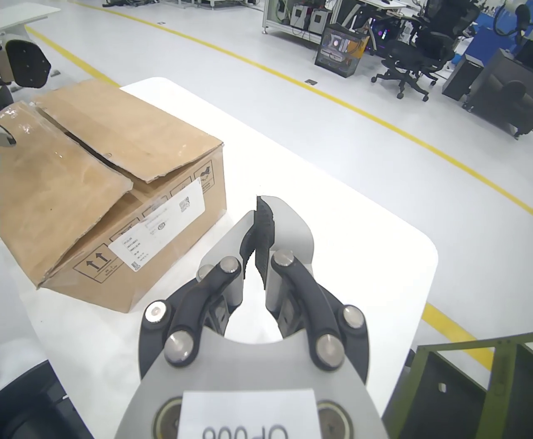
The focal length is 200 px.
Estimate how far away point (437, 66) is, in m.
1.940
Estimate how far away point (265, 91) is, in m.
1.919
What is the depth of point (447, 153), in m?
1.638
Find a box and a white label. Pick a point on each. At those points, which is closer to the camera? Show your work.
Box: pixel (110, 186), depth ≈ 20.3 cm
White label: pixel (148, 237), depth ≈ 24.3 cm
Compare the depths: 20.3 < 24.3
Closer: box
